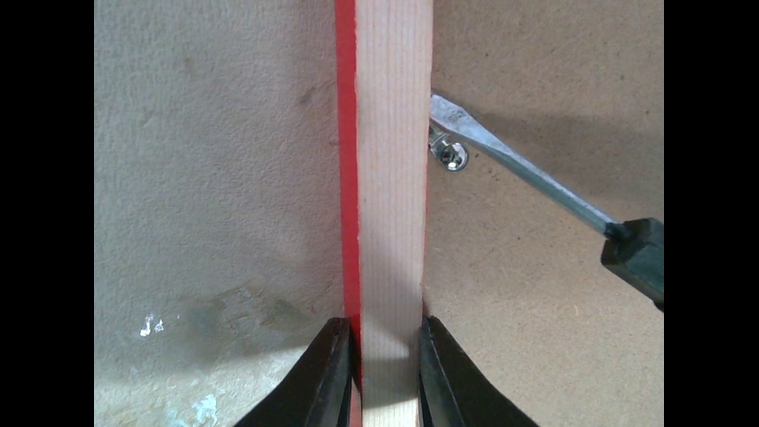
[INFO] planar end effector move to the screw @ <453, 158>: 1.7 cm to the right, 4.7 cm up.
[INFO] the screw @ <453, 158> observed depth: 8.7 cm.
